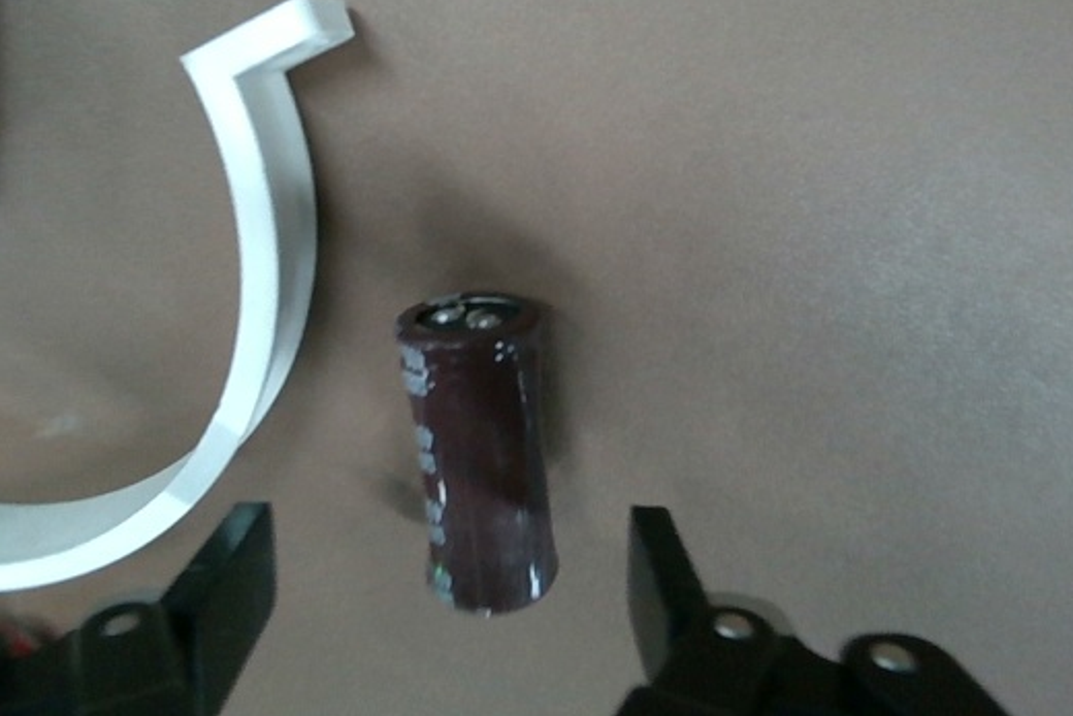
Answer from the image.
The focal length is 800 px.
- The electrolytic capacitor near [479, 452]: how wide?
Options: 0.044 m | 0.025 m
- 0.025 m
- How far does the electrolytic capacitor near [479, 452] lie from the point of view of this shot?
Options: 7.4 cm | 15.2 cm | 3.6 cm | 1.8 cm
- 15.2 cm
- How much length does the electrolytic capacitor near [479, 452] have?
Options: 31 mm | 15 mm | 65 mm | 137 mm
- 65 mm
